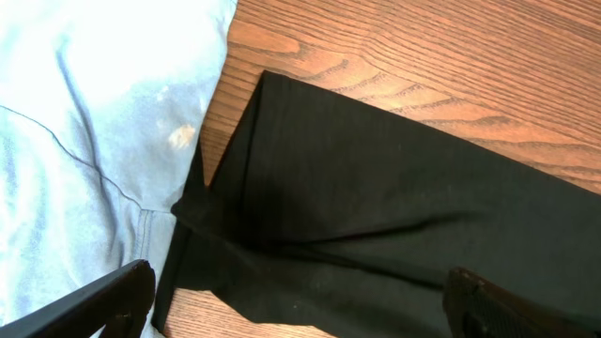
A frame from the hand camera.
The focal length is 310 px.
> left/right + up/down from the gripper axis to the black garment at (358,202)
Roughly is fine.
The sideways and vertical offset from the gripper's axis to the black garment at (358,202) is 5 cm to the right and 6 cm down.
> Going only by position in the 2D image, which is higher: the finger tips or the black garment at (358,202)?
In the 2D image, the black garment at (358,202) appears higher than the finger tips.
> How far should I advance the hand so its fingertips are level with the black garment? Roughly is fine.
The black garment is 15 cm ahead.
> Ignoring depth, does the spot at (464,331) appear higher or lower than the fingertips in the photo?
The spot at (464,331) is lower in the photo.
